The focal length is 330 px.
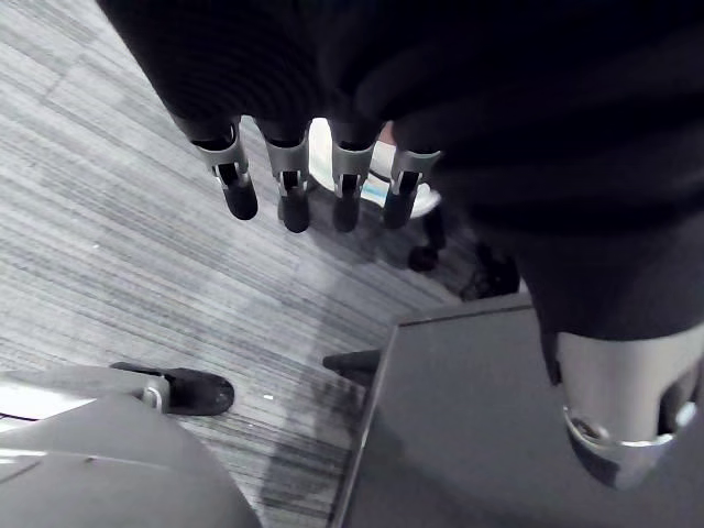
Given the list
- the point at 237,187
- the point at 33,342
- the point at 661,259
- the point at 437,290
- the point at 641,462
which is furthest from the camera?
the point at 437,290

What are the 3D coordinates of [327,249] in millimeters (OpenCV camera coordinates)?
(-70, -51, 686)

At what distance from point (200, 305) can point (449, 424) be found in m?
0.45

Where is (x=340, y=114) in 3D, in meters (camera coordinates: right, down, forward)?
(-0.005, -0.039, 0.081)

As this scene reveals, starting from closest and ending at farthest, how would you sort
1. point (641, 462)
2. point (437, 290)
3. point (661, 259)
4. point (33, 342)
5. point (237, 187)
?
point (661, 259) → point (641, 462) → point (237, 187) → point (33, 342) → point (437, 290)

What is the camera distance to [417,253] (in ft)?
2.57

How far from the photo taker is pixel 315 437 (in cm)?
62.0

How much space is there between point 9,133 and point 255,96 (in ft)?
2.20

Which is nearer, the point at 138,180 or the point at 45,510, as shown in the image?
the point at 45,510

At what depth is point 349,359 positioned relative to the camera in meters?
0.62

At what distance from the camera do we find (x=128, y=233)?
534 millimetres

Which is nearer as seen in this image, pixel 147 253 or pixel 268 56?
pixel 268 56

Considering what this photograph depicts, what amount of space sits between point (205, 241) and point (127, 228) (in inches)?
4.52

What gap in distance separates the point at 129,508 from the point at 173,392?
0.42 m

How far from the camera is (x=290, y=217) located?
0.18 meters

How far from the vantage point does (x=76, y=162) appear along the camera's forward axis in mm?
520

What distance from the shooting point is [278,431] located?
0.59 meters

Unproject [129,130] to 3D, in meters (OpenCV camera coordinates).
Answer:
(-0.391, -0.243, 0.560)

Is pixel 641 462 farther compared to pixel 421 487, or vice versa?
pixel 421 487

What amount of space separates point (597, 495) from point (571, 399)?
17.0 cm

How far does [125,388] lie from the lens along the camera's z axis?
30.9 cm

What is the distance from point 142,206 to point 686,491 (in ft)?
2.26

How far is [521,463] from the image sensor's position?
0.24m
